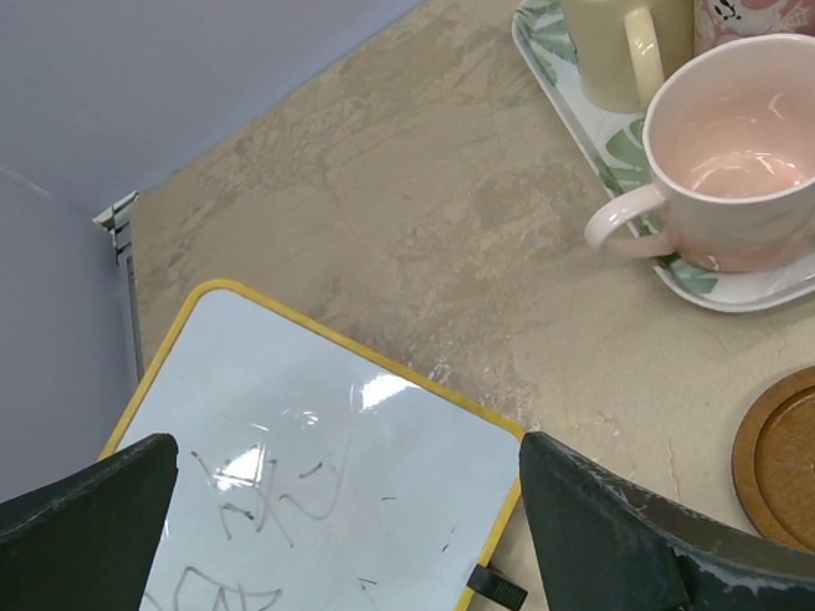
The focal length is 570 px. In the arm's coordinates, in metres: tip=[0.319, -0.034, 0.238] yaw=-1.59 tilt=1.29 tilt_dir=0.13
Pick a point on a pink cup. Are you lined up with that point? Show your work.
Pink cup: at (728, 16)
Going straight down, the gripper lands at: (534, 532)
Offset right in the picture ≈ 0.142 m
Offset up in the picture ≈ 0.217 m
Picture right, in the arm's axes = (cos(yaw), sin(yaw)) = (cos(-1.59), sin(-1.59)) = (-0.019, -1.000)
Picture up, in the arm's axes = (-sin(yaw), cos(yaw)) = (1.000, -0.019)
Move = offset right × picture right + offset up × picture up = 0.142 × (-0.019, -1.000) + 0.217 × (1.000, -0.019) = (0.214, -0.146) m
Goal = tip + move = (0.319, -0.034) + (0.214, -0.146) = (0.533, -0.180) m
Distance to move = √(0.214² + (-0.146)²) = 0.259 m
Lined up (within 0.02 m)? 0.259 ≥ 0.02, so no
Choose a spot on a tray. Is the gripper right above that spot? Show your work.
Tray: at (608, 137)
Going straight down, the gripper lands at: (534, 532)
Offset right in the picture ≈ 0.081 m
Offset up in the picture ≈ 0.249 m
Picture right, in the arm's axes = (cos(yaw), sin(yaw)) = (cos(-1.59), sin(-1.59)) = (-0.019, -1.000)
Picture up, in the arm's axes = (-sin(yaw), cos(yaw)) = (1.000, -0.019)
Move = offset right × picture right + offset up × picture up = 0.081 × (-0.019, -1.000) + 0.249 × (1.000, -0.019) = (0.247, -0.086) m
Goal = tip + move = (0.319, -0.034) + (0.247, -0.086) = (0.566, -0.120) m
Distance to move = √(0.247² + (-0.086)²) = 0.262 m
Lined up (within 0.02 m)? 0.262 ≥ 0.02, so no
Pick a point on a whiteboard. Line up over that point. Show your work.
Whiteboard: at (343, 498)
Going straight down, the gripper lands at: (534, 532)
Offset right in the picture ≈ -0.085 m
Offset up in the picture ≈ 0.015 m
Picture right, in the arm's axes = (cos(yaw), sin(yaw)) = (cos(-1.59), sin(-1.59)) = (-0.019, -1.000)
Picture up, in the arm's axes = (-sin(yaw), cos(yaw)) = (1.000, -0.019)
Move = offset right × picture right + offset up × picture up = -0.085 × (-0.019, -1.000) + 0.015 × (1.000, -0.019) = (0.017, 0.085) m
Goal = tip + move = (0.319, -0.034) + (0.017, 0.085) = (0.336, 0.051) m
Distance to move = √(0.017² + 0.085²) = 0.087 m
Already lined up (within 0.02 m)? 0.087 ≥ 0.02, so no
